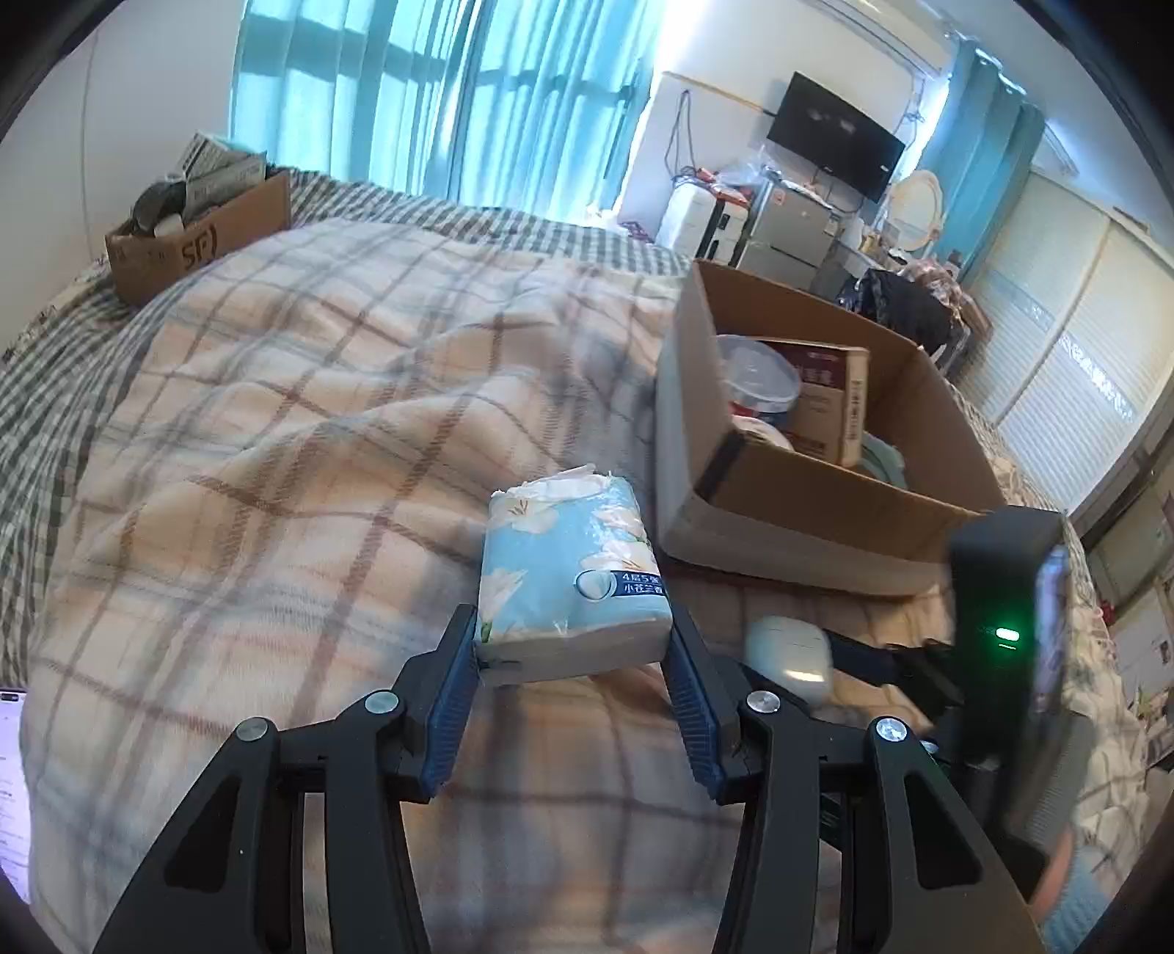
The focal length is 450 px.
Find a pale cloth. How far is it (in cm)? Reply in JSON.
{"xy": [885, 461], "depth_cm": 27.9}
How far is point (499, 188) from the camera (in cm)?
186.3
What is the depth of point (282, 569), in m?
0.129
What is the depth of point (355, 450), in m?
0.166
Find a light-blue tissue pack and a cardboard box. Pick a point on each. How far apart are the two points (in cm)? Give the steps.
Light-blue tissue pack: at (569, 579), depth: about 11.3 cm
Cardboard box: at (777, 529), depth: about 19.7 cm
Gap in the image plane: about 9.8 cm
Depth gap = 19.7 - 11.3 = 8.4 cm
Straight-line distance = sqrt(gap in the image plane^2 + depth gap^2) = sqrt(9.8^2 + 8.4^2) = 12.9 cm
